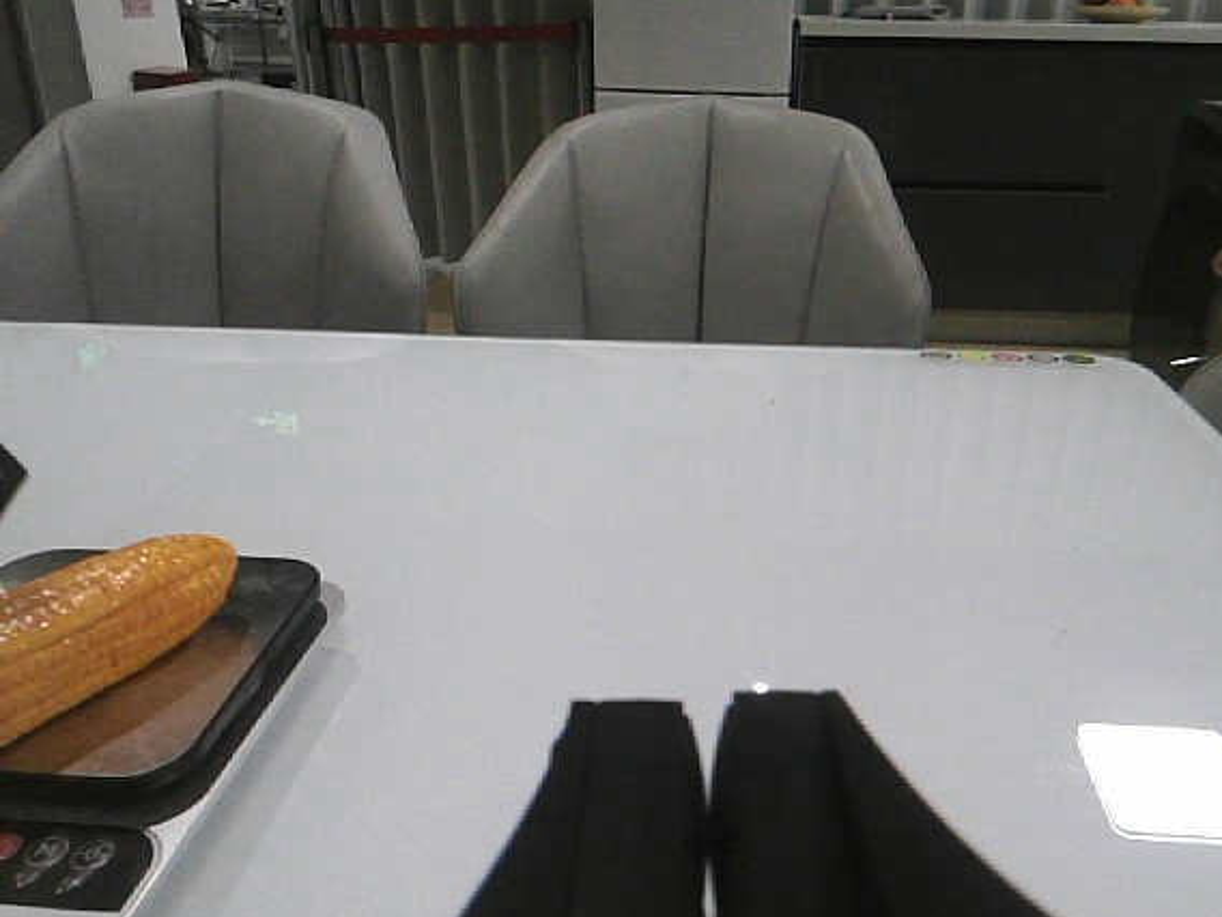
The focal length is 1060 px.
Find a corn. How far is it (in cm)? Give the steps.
Position in the image: (93, 621)
Edges: (71, 565), (132, 672)
Size in pixels = sqrt((132 - 71)^2 + (672 - 565)^2) = 123 px
Actual size: about 4.2 cm
Distance from the camera = focal length * actual size / size in pixels = 1060 * 4.2 / 123 = 36.2 cm
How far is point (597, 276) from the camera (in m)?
1.14
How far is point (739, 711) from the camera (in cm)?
11.3
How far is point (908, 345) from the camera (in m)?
1.01
